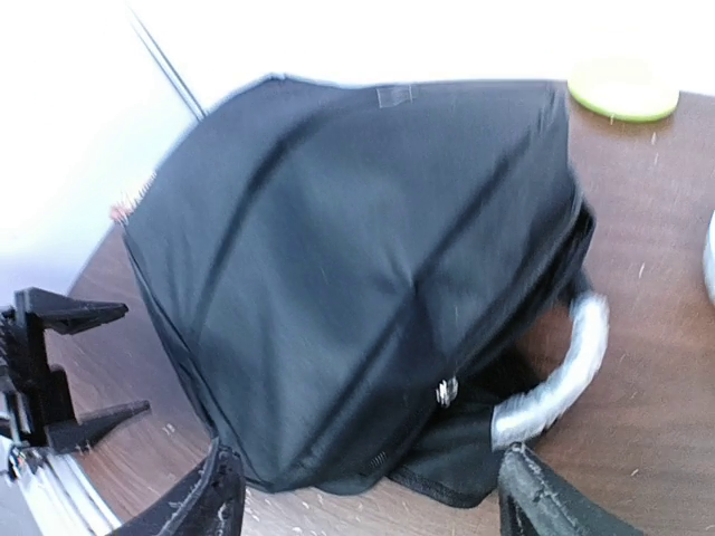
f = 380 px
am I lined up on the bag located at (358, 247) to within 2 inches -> Yes
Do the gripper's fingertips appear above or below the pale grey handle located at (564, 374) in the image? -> Below
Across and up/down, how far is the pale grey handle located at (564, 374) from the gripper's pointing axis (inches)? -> 4.0 inches to the right, 1.3 inches down
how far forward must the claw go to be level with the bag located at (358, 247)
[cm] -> About 9.4 centimetres
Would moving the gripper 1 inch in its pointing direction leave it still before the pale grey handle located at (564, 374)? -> Yes
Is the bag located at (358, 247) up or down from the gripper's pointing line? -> Up
